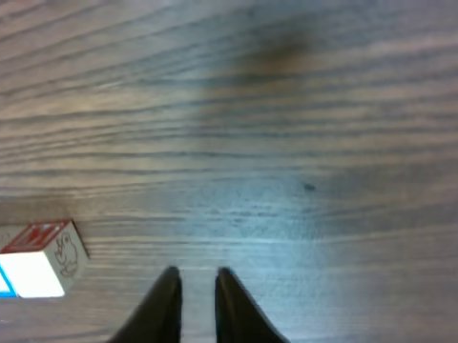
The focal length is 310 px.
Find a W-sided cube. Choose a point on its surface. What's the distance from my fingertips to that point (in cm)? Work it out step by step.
Where the fingertips would meet: pixel (196, 283), depth ~ 9.5 cm
W-sided cube: pixel (24, 261), depth ~ 16.2 cm
Forward = object depth - fingertip depth = 16.2 - 9.5 = 6.7 cm
Right of the fingertips ~ -9.1 cm
Down from the fingertips ~ 1.4 cm
Distance = sqrt(forward**2 + right**2 + down**2) = sqrt(6.7**2 + (-9.1)**2 + 1.4**2) = 11.4 cm
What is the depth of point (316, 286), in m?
0.172
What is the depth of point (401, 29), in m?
0.115
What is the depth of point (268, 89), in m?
0.133
